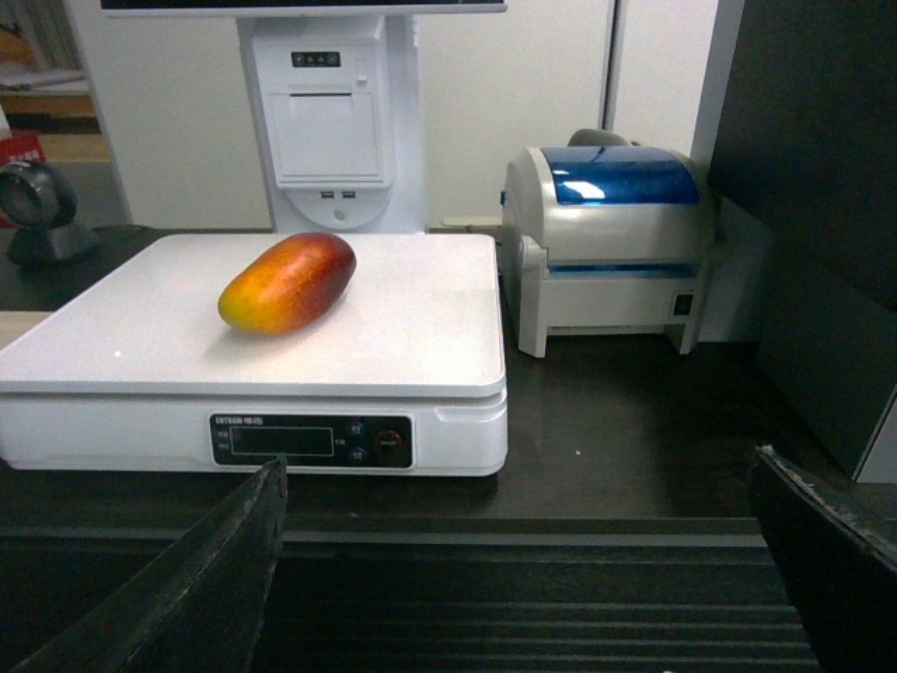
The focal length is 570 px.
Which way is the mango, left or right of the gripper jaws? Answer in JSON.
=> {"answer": "left"}
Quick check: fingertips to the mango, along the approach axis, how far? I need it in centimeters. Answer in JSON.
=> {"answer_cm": 28.1}
